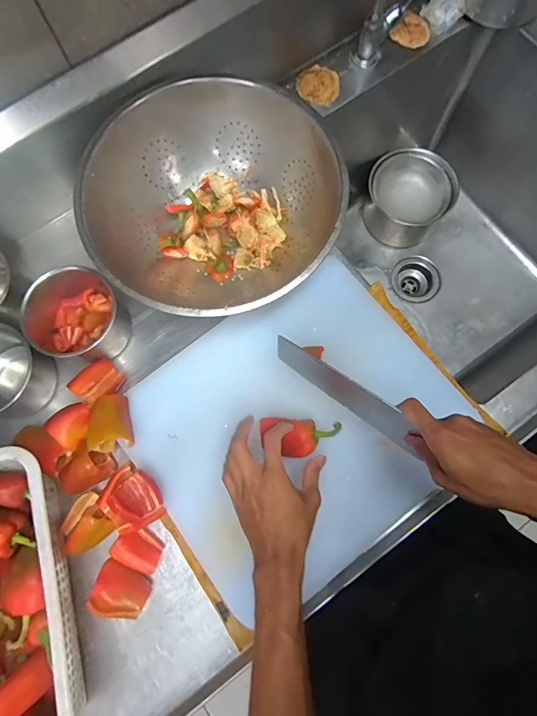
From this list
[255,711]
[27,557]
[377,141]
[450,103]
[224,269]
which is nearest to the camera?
[255,711]

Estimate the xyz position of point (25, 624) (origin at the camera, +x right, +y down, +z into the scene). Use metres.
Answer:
(-0.263, 0.289, 0.434)

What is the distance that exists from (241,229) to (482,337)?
0.648 metres

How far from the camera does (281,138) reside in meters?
0.563

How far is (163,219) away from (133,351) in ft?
0.685

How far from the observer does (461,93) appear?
85.8cm

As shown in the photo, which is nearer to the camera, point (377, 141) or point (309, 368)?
point (309, 368)

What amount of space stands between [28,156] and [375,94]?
30.91 inches

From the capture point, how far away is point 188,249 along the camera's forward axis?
594mm

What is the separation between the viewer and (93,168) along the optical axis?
0.520 metres

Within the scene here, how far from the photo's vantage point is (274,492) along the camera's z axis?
0.413 m

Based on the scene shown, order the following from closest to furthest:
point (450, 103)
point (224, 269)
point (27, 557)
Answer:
point (27, 557)
point (224, 269)
point (450, 103)

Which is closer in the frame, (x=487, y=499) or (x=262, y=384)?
(x=487, y=499)

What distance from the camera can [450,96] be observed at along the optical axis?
87.8cm

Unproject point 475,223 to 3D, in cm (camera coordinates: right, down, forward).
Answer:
(50.7, -32.9, 98.1)

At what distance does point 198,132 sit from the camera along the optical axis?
1.916 ft

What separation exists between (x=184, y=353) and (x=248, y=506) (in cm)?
23.0

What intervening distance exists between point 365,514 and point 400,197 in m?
0.740

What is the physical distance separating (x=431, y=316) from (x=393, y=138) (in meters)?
0.468

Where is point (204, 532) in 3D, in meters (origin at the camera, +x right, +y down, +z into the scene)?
(-0.080, 0.216, 0.498)

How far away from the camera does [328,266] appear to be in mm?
554

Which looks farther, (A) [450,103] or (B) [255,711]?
(A) [450,103]

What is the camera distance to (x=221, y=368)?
56.3 cm
